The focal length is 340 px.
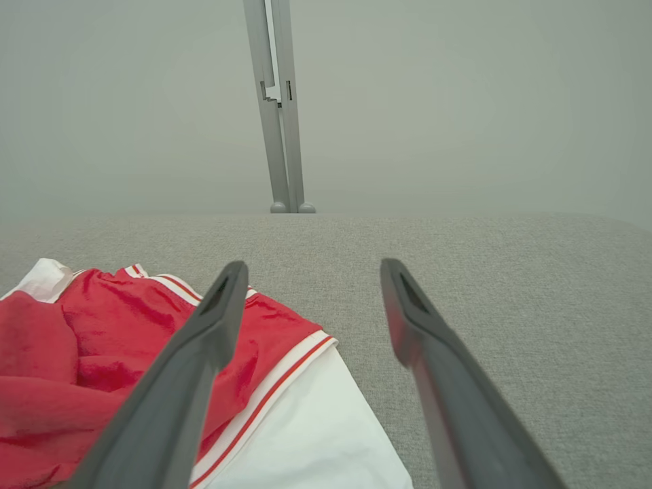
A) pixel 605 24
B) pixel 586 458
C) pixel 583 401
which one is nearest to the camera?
pixel 586 458

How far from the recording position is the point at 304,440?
209mm

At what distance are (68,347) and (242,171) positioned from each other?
0.576 metres

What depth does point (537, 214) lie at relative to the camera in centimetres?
46.2

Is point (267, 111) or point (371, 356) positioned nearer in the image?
point (371, 356)

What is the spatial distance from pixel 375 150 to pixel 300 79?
20.5 cm

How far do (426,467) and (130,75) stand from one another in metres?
0.809

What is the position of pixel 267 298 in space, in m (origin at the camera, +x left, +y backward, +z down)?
(0.052, -0.295, 0.048)

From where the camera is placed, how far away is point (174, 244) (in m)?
0.412

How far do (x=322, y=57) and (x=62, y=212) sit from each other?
0.797 meters

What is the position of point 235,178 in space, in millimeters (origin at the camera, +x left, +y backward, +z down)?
(212, -768, -155)

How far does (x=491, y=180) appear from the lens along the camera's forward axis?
28.23 inches

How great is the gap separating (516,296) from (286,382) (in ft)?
0.742

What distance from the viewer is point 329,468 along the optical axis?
19.8cm

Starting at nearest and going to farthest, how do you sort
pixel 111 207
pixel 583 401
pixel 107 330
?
pixel 583 401 < pixel 107 330 < pixel 111 207

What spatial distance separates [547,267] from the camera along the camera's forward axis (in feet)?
1.168

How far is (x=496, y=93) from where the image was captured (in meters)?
0.625

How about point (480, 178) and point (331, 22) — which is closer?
point (331, 22)

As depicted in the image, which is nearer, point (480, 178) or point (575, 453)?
point (575, 453)

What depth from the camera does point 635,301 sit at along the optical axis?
313 millimetres

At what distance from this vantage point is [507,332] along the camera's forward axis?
28.3cm

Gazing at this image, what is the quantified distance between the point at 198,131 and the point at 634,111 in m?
0.840

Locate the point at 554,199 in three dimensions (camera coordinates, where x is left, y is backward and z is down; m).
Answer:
(-0.476, -0.727, -0.095)
